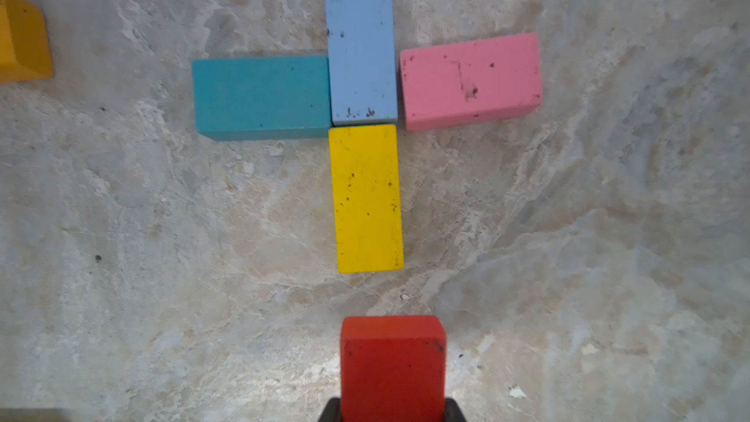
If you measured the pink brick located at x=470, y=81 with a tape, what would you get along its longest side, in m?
around 0.061 metres
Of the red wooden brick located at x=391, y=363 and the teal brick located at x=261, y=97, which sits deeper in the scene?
That would be the teal brick.
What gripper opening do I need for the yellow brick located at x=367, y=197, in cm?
roughly 3.0 centimetres
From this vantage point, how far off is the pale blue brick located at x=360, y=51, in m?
0.129 metres.
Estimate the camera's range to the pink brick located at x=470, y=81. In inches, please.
Looks like 5.1 inches.
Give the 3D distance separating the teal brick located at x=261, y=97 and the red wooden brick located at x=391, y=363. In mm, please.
About 118 millimetres.
